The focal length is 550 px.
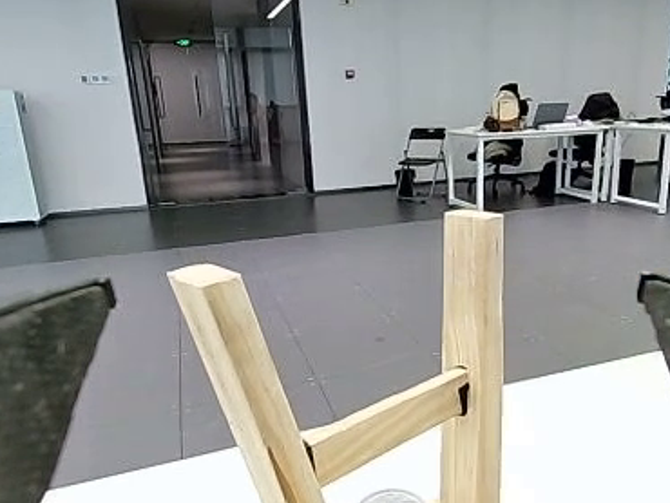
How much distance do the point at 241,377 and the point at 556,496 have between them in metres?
0.30

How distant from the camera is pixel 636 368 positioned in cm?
56.4

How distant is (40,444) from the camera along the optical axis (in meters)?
0.08

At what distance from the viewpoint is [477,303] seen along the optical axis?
0.26 m

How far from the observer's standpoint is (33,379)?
82mm

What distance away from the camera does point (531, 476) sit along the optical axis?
1.350ft

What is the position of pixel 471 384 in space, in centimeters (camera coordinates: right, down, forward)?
(6.9, 6.7, 26.7)

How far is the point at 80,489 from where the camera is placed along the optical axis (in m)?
0.44

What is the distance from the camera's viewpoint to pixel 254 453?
21.8 cm

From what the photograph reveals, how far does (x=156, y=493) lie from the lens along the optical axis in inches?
17.03

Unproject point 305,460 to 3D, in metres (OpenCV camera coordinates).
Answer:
(-0.012, 0.084, 0.219)

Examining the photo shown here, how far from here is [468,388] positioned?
0.27 metres

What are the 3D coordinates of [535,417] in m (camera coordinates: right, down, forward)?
(0.188, 0.156, 0.489)
